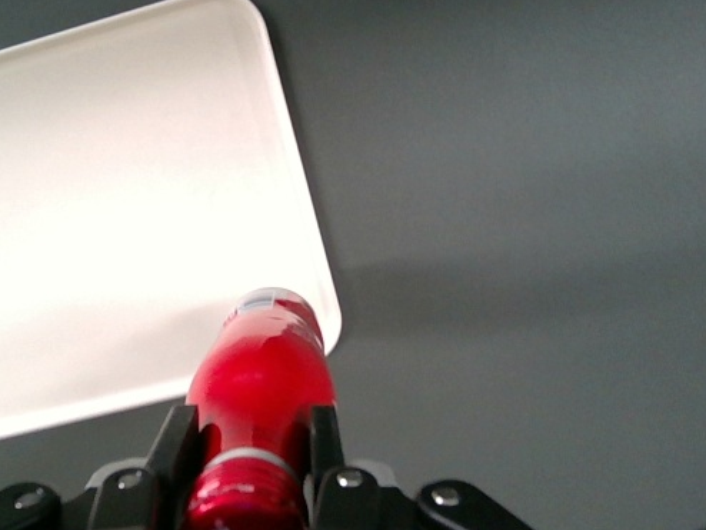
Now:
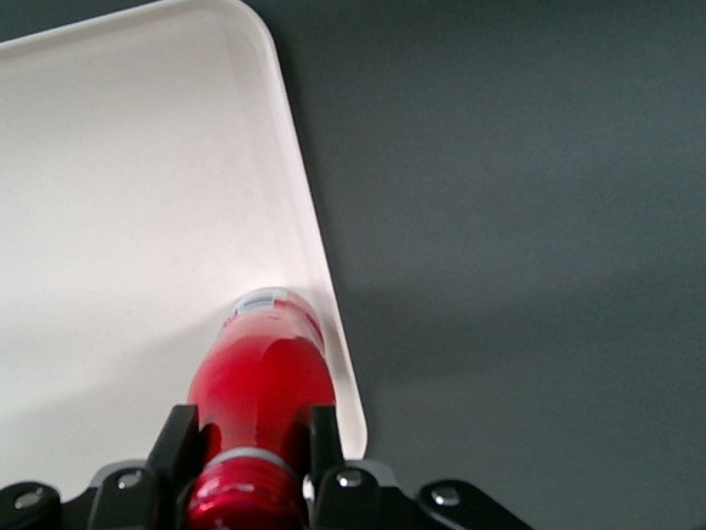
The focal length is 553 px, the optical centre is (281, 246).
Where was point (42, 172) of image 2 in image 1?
[94, 127]
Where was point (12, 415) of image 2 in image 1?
[75, 311]
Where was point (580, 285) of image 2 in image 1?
[504, 207]
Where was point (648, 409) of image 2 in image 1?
[559, 304]
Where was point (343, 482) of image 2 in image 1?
on the gripper
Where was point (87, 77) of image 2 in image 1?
[127, 55]
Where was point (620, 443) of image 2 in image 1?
[538, 331]
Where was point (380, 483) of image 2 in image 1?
on the gripper
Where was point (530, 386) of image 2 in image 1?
[467, 287]
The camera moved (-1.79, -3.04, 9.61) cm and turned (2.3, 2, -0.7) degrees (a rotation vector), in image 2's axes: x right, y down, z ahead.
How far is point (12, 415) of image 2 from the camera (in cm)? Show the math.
Match in image 1: (75, 311)
Lens distortion: small
Without the rotation = (75, 311) rotated by (-2.3, -2, 0.7) degrees = (51, 332)
Shift in y = 332 - 415 = -83 px
Pixels from centre = 332 - 246 = 86 px
Depth = (focal length * move down - pixels from centre * move ahead) / shift = (553 * (-3.04) - 86 * 9.61) / (-83) = (-1681.12 - 826.46) / (-83) = -2507.58 / (-83) = 30.2 cm
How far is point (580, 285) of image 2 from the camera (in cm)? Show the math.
Match in image 1: (504, 207)
Lens distortion: small
Without the rotation = (504, 207) rotated by (-2.3, -2, 0.7) degrees = (482, 232)
Shift in x = 482 - 580 = -98 px
Pixels from centre = 482 - 281 = 201 px
Depth = (focal length * move right - pixels from centre * move ahead) / shift = (553 * (-1.79) - 201 * 9.61) / (-98) = (-989.87 - 1931.61) / (-98) = -2921.48 / (-98) = 29.8 cm
